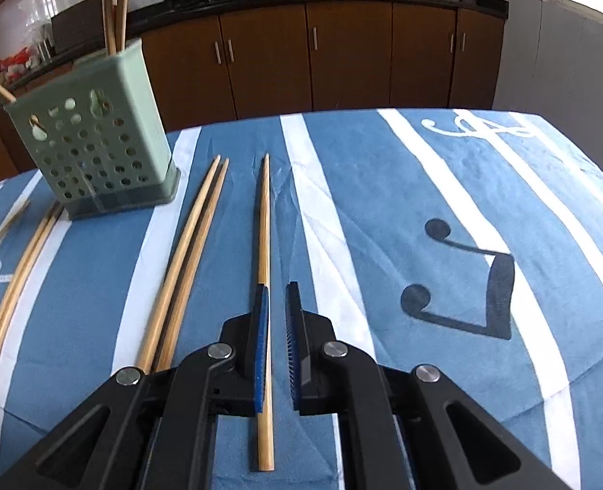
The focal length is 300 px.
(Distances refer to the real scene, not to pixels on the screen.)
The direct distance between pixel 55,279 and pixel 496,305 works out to 34.7 centimeters.
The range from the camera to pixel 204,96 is 122.3 centimeters.
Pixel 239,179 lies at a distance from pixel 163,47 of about 121.3 centimeters.
